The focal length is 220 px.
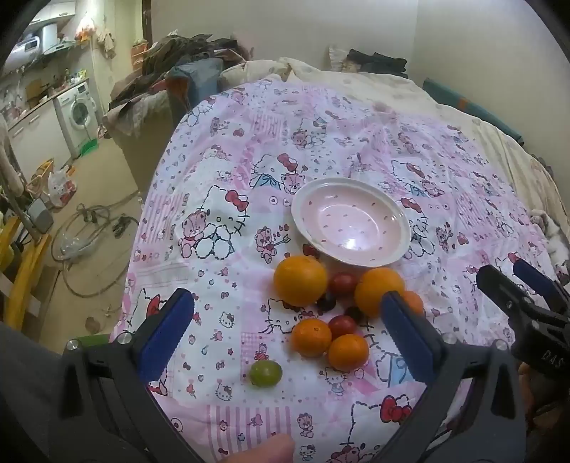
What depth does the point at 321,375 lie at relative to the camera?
19.2 cm

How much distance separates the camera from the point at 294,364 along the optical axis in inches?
7.86

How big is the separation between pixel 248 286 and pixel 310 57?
5.557 ft

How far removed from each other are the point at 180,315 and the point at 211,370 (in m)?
0.143

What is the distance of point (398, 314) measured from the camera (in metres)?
0.082

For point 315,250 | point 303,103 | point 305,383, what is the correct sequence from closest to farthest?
point 305,383 < point 315,250 < point 303,103

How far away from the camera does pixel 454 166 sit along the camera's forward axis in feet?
1.663

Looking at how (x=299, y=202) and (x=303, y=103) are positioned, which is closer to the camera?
(x=299, y=202)

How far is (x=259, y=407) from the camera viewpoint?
0.160m

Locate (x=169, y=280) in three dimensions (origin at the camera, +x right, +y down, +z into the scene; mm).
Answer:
(-152, 67, 251)

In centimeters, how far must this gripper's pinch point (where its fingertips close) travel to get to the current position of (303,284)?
10.5

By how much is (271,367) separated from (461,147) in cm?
95.9

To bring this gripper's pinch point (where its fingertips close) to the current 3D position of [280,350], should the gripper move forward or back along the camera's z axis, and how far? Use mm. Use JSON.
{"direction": "forward", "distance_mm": 79}

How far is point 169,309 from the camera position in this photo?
8.1 centimetres

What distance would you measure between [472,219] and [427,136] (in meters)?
0.404

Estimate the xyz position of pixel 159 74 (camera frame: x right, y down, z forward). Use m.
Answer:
(-0.498, -0.604, 0.592)

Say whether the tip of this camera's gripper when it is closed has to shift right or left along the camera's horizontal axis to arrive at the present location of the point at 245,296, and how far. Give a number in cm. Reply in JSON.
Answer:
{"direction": "left", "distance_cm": 4.7}

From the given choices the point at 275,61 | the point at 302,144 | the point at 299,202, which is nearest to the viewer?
the point at 299,202

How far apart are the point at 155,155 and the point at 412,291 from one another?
905 mm

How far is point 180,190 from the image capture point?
1.212 ft

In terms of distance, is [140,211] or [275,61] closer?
[275,61]

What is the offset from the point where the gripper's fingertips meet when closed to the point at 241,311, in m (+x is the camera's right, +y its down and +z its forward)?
(-0.050, 0.059, 0.100)

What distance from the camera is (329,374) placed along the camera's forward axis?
19.2cm

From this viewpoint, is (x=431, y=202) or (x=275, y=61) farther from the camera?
(x=275, y=61)

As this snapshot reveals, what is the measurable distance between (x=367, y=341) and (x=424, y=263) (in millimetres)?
157

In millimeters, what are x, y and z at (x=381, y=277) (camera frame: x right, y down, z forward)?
(110, 56, 233)

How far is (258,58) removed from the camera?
1.205 metres
